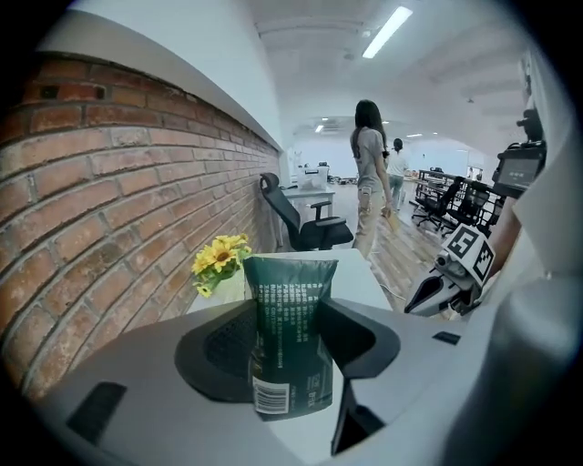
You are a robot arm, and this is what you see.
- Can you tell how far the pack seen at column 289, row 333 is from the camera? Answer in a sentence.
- From the lens, the pack seen at column 289, row 333 is about 83 millimeters away.
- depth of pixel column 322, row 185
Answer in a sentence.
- The distance from the camera to pixel column 322, row 185 is 1704 millimeters.
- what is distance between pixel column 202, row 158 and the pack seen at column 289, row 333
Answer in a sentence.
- The Euclidean distance from pixel column 202, row 158 to the pack seen at column 289, row 333 measures 640 millimeters.
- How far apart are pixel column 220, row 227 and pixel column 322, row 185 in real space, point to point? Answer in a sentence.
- The direct distance between pixel column 220, row 227 and pixel column 322, row 185 works out to 1465 millimeters.
